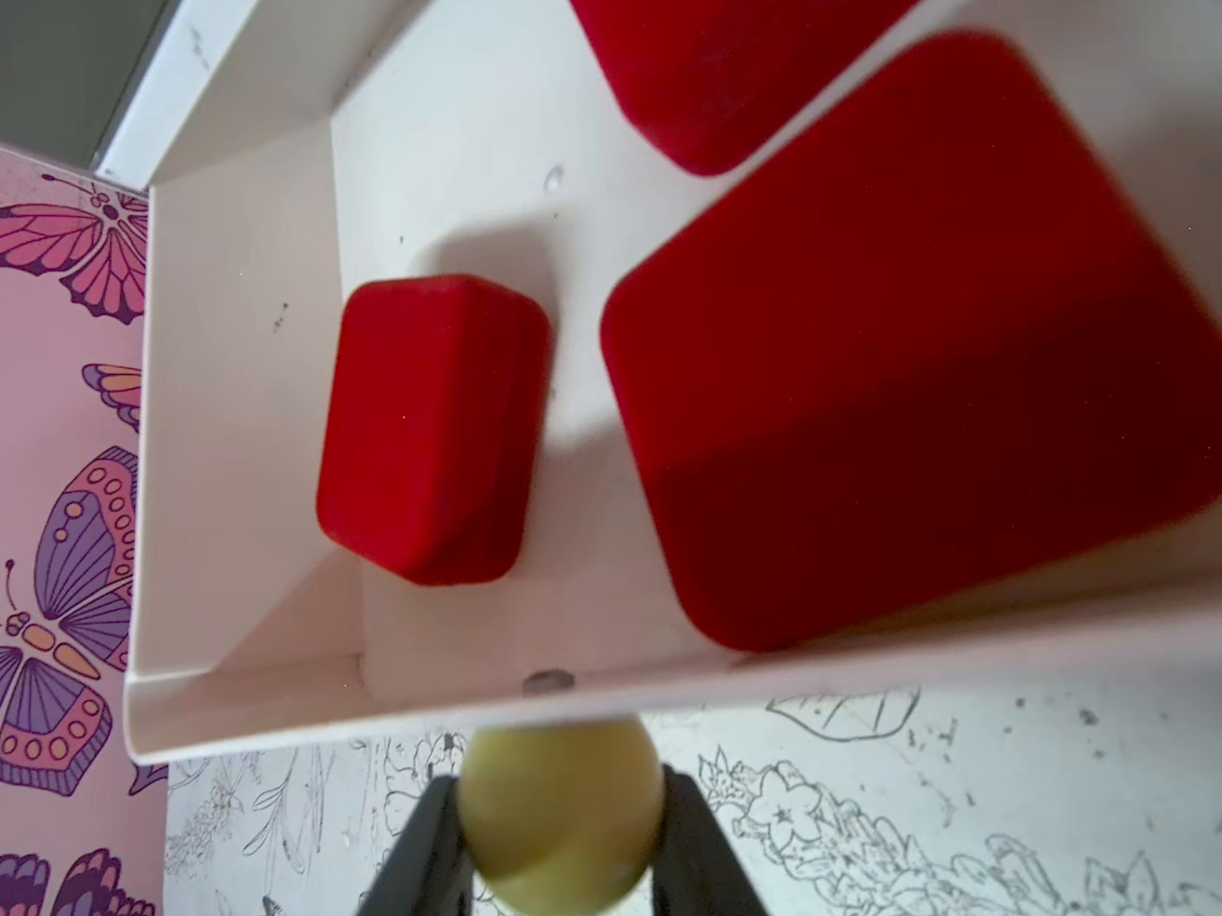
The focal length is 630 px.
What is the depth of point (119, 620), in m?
0.546
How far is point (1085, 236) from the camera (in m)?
0.071
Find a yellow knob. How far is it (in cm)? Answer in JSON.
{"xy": [557, 817], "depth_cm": 7.5}
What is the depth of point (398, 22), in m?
0.179
